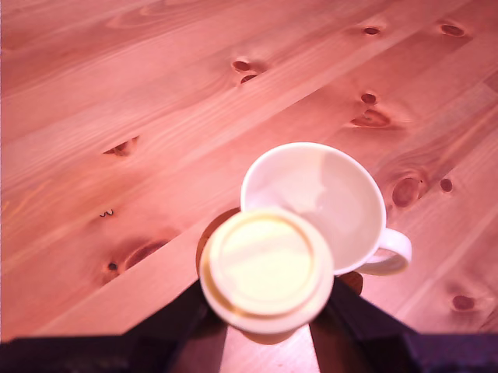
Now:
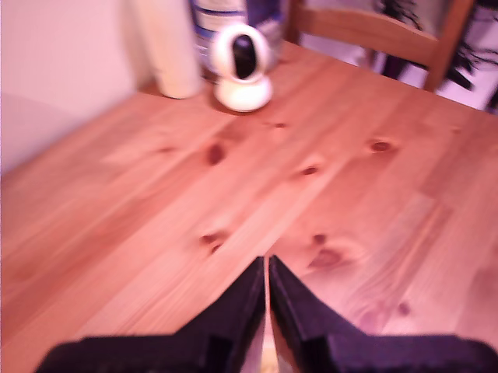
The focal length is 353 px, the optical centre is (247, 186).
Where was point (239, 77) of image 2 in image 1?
out of view
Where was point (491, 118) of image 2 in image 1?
out of view
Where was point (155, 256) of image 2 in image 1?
[178, 65]
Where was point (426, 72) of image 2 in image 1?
out of view
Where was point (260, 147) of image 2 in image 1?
out of view
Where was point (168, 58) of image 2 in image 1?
out of view
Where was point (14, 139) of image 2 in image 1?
out of view
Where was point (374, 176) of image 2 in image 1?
[440, 55]
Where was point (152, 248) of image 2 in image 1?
[175, 57]
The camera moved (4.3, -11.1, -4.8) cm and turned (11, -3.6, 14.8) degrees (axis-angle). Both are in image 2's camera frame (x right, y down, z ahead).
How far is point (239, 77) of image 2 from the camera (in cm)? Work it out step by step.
Same point in image 1: out of view, so can't triangulate
Depth by eye: about 51.1 cm
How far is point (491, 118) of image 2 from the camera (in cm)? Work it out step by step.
Same point in image 1: out of view, so can't triangulate
Depth by eye: about 52.2 cm
